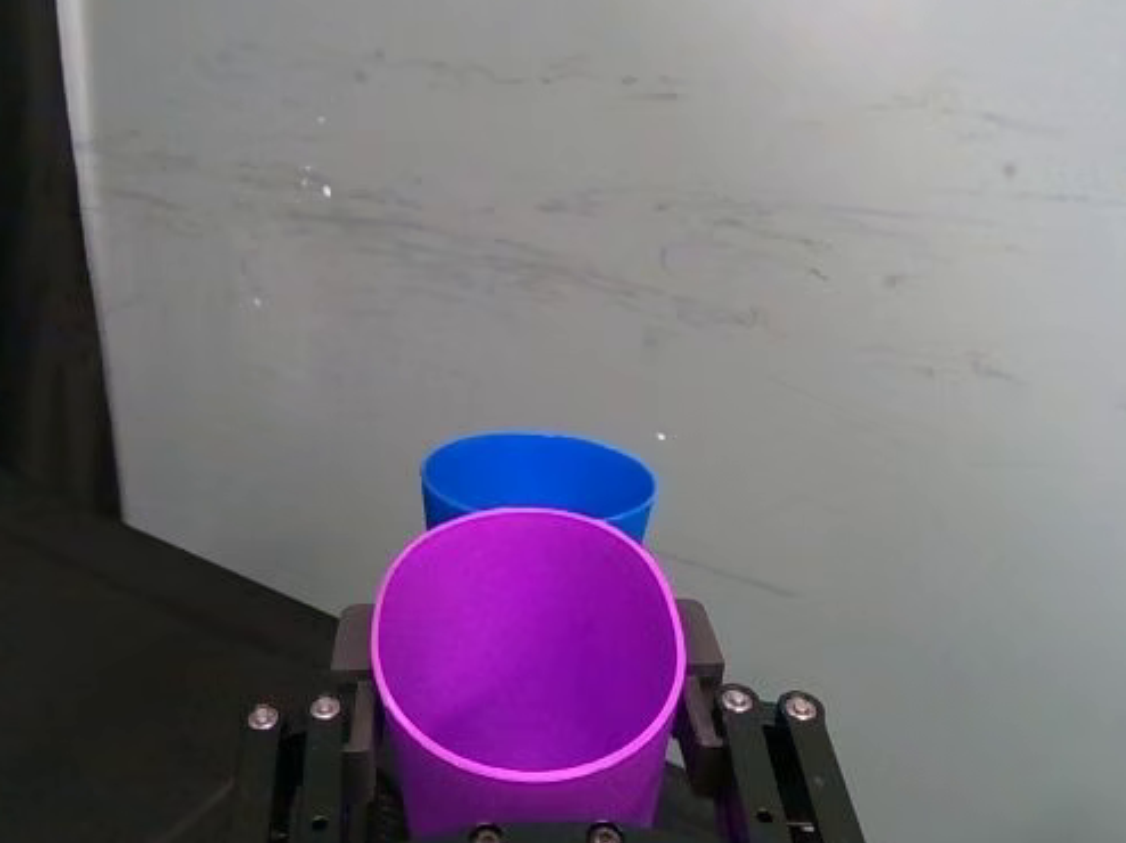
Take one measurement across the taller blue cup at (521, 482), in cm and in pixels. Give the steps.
Real size ≈ 6.3 cm
Opposite edges: (422, 476), (656, 491)
Apparent size = √((656 − 422)² + (491 − 476)²) = 234 px
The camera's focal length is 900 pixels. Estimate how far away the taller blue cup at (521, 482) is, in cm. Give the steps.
Distance from the camera = focal length × real size / apparent size = 900 × 6.3 / 234 = 24.2 cm
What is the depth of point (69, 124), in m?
0.91
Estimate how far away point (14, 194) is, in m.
0.87
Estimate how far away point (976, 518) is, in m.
0.55
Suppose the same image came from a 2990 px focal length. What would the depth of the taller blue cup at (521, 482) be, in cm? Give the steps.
Distance from the camera = focal length × real size / apparent size = 2990 × 6.3 / 234 = 80.5 cm
